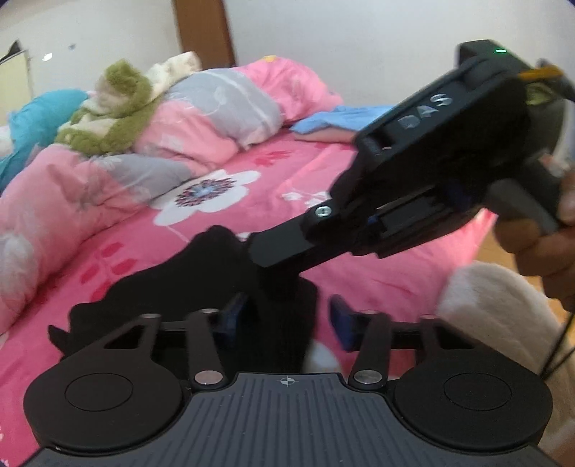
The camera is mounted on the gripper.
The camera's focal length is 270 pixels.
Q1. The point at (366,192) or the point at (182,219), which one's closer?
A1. I'd say the point at (366,192).

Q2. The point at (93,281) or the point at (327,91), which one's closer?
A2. I'd say the point at (93,281).

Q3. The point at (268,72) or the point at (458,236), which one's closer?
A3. I'd say the point at (458,236).

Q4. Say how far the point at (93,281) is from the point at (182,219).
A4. Just about 19.5 centimeters.

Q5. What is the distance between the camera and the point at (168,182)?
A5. That's 53.1 centimeters.

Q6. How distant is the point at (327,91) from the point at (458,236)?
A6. Straight line: 75.2 centimeters.

